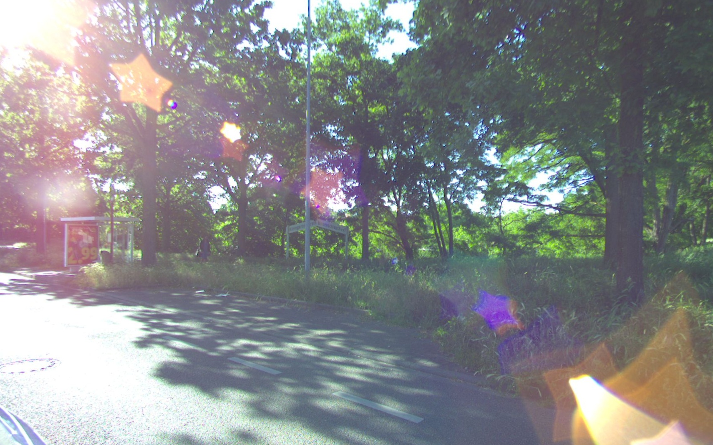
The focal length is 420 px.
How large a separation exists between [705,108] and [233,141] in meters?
14.0

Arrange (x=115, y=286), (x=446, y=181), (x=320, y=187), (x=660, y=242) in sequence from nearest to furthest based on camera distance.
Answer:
(x=115, y=286)
(x=446, y=181)
(x=320, y=187)
(x=660, y=242)

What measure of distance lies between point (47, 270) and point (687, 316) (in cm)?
2494

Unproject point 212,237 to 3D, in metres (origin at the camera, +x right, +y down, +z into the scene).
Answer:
(-12.02, 1.24, 34.73)

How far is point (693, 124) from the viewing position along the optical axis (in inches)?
253

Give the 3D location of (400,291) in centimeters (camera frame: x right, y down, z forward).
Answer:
(83, 127, 778)

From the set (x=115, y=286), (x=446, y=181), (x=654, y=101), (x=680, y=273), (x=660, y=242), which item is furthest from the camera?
(x=660, y=242)

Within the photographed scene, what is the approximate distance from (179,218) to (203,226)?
2195 millimetres

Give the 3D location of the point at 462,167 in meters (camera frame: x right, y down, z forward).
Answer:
(6.39, -3.24, 25.28)

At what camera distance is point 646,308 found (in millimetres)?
5027

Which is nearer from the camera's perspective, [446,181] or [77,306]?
[77,306]

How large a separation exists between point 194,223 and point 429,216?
21266mm

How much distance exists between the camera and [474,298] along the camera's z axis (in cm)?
672

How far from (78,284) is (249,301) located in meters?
7.10

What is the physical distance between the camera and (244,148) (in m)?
16.2

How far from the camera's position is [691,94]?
174 inches

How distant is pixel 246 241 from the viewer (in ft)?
91.1

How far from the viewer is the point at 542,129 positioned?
8.38 meters

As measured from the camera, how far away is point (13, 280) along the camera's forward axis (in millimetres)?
16838

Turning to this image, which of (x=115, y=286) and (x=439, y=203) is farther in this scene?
(x=439, y=203)

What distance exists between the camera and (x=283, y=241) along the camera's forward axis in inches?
1179

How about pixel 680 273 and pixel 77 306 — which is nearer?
pixel 680 273

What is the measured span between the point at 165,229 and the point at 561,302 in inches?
1253
